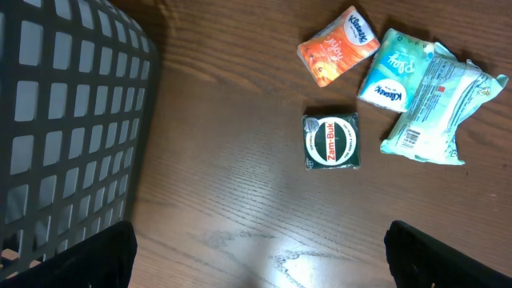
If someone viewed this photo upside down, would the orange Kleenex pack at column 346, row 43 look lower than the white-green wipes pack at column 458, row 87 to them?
yes
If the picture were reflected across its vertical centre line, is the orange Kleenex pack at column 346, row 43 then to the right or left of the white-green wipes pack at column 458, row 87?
right
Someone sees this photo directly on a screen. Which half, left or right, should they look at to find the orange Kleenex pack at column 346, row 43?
right
